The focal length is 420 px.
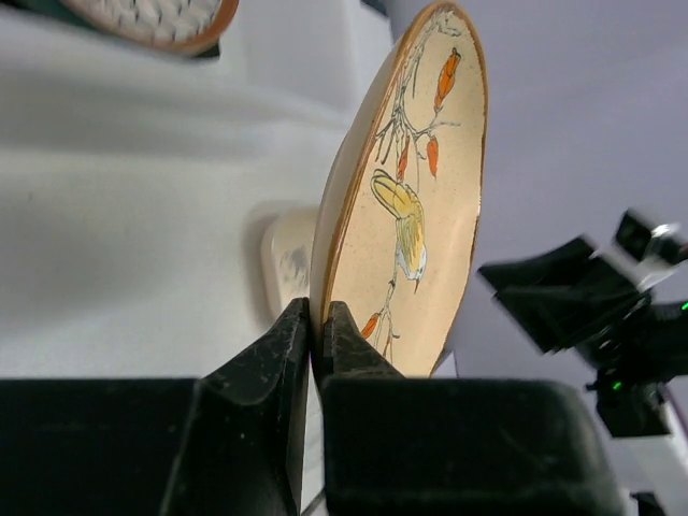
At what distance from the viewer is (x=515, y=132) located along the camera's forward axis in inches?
30.30

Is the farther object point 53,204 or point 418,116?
point 53,204

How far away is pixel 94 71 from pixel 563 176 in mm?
730

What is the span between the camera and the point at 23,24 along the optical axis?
0.892 ft

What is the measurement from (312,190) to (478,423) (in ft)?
1.729

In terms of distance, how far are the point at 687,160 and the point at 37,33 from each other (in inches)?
33.14

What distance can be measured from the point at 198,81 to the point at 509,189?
607mm

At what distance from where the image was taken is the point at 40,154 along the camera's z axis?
0.935 ft

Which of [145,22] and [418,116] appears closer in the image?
[418,116]

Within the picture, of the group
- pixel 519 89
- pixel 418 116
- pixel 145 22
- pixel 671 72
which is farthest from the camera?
pixel 519 89

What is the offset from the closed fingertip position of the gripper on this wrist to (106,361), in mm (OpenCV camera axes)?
(-166, 58, 164)

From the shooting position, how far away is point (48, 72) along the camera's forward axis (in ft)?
0.953

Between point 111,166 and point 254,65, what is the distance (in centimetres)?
21.8

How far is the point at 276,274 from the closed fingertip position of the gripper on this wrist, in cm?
32.4

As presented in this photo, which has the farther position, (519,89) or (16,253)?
(519,89)

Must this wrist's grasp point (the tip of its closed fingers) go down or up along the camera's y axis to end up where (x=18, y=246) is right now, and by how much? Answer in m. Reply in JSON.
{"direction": "up", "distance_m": 0.027}

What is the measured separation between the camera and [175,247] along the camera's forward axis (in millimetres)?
370

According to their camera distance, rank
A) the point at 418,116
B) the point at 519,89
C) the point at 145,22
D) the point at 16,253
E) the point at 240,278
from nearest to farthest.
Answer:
the point at 418,116 < the point at 16,253 < the point at 145,22 < the point at 240,278 < the point at 519,89

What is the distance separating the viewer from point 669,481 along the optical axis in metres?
0.477

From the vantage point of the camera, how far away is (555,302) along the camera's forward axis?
37.2 cm

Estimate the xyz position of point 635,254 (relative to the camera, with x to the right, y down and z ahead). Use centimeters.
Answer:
(27.9, -0.7, 38.8)

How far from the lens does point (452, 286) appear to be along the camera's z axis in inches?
10.96

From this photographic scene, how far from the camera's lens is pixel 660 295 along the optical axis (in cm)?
70.7

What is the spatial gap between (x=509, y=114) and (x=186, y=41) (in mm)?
627

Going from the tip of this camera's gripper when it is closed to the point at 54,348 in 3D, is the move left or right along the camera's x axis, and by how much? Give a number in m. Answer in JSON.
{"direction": "left", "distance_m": 0.186}

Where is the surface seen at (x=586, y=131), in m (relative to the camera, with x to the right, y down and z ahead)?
(0.428, -0.223, 0.714)

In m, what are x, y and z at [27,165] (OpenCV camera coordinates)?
(-0.206, -0.065, 0.278)
